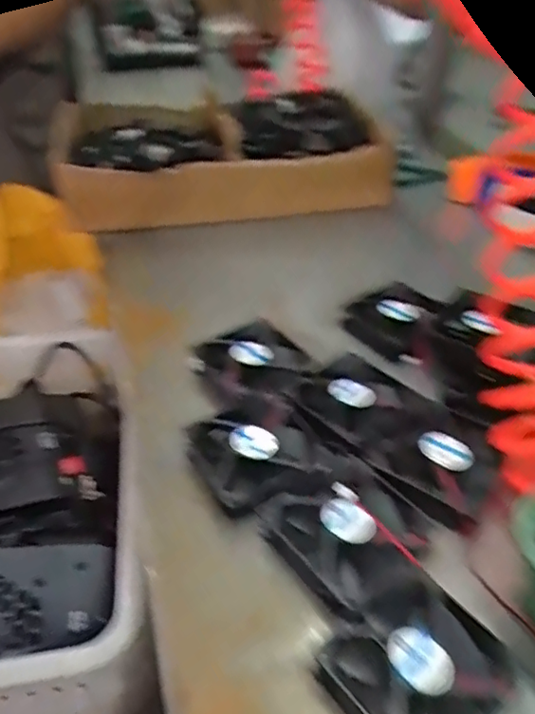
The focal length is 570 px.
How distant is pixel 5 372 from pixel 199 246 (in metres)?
0.327

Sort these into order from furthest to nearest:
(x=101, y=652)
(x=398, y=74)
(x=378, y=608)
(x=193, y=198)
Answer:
(x=398, y=74), (x=193, y=198), (x=101, y=652), (x=378, y=608)

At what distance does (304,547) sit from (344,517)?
3.8 centimetres

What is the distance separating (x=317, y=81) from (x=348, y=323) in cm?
60.0

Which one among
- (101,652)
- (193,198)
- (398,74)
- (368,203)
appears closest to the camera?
(101,652)

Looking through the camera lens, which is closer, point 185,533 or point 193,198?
point 185,533

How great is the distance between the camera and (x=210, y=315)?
2.950ft

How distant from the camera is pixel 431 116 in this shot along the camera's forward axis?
1.044 m

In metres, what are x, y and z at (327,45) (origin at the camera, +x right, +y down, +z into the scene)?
(0.108, -0.557, 1.014)

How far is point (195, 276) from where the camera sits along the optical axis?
0.847m

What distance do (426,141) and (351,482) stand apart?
2.749 ft

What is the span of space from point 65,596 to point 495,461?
42.5cm

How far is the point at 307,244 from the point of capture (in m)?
0.901

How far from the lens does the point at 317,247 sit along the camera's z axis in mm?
910

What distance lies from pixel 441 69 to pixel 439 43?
4.3cm

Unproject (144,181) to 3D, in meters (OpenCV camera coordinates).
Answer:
(-0.158, -0.225, 0.729)

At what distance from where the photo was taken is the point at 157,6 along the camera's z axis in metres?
1.466

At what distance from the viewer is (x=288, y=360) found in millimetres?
540

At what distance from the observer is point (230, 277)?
0.881 metres

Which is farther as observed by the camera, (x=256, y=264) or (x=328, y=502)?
(x=256, y=264)

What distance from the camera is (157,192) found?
0.755 m

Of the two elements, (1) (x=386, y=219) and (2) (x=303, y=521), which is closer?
(2) (x=303, y=521)

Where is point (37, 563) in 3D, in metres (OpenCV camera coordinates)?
(-0.231, 0.207, 0.571)
